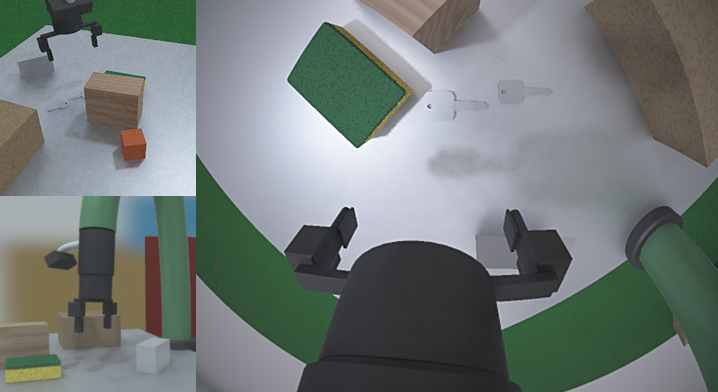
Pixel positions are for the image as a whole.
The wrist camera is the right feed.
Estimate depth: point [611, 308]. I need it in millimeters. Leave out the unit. 1555
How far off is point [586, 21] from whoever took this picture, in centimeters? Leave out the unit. 13.5
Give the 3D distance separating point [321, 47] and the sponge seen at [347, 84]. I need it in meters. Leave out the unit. 0.039
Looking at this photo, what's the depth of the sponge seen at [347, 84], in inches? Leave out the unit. 5.6
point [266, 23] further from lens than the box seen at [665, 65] yes
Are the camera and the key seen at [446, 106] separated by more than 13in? no
